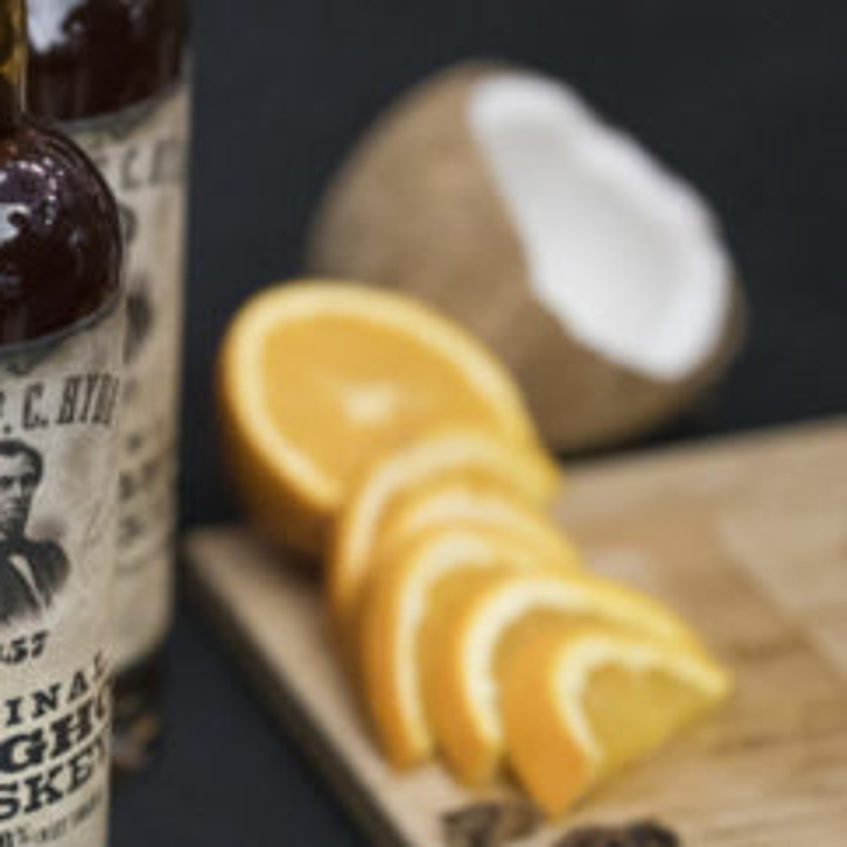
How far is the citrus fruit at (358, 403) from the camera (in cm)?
110.8
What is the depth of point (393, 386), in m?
1.087
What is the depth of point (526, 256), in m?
1.139
